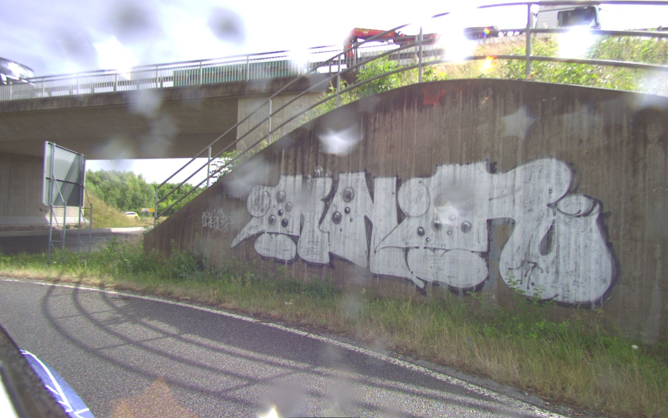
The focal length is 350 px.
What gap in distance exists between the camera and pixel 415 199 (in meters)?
5.97

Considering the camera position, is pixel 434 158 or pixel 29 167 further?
pixel 29 167

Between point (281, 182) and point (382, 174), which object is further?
point (281, 182)

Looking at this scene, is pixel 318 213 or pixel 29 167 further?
pixel 29 167

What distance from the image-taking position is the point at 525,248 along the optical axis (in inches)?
191

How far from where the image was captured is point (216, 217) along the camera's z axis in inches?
340

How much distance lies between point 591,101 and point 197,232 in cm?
826

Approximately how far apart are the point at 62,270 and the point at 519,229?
10089 mm

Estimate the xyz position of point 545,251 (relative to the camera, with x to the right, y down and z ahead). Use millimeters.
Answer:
(2903, 574, 4666)

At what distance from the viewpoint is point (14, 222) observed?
2434cm

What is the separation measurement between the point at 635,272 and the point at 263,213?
21.0 feet

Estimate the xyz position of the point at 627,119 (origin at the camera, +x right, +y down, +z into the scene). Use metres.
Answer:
(3.62, -1.04, 4.20)

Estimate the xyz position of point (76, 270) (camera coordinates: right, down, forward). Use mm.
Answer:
(-6159, 1489, 8460)

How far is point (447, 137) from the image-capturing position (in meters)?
5.70

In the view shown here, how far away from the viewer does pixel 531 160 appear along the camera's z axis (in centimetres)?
487

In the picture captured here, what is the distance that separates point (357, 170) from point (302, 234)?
1.80 metres

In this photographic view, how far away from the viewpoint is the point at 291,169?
7625mm

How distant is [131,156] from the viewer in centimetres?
2429

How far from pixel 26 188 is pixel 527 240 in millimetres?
32596

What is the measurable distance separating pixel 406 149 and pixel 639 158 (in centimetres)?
310

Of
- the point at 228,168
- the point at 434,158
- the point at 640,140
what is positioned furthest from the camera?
the point at 228,168

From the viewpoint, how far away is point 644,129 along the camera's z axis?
4132 mm

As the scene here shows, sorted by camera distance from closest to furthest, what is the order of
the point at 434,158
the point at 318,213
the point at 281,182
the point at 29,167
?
the point at 434,158, the point at 318,213, the point at 281,182, the point at 29,167
